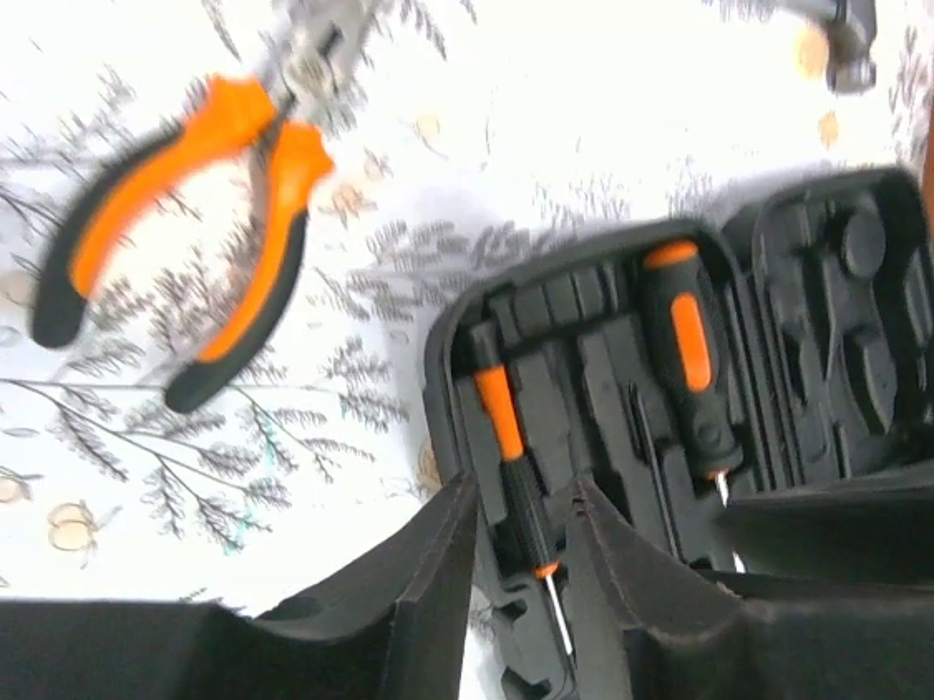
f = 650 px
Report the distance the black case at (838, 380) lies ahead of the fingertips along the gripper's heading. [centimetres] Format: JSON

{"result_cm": 14.9}

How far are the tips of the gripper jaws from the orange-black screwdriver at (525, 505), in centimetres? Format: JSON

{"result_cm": 7.9}

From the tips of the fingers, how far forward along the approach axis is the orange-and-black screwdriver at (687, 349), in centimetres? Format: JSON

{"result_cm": 9.9}

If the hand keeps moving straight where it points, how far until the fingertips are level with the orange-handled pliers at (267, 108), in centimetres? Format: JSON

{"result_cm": 10.5}

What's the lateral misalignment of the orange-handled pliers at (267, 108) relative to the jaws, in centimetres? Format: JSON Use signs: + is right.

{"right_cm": -7.4}

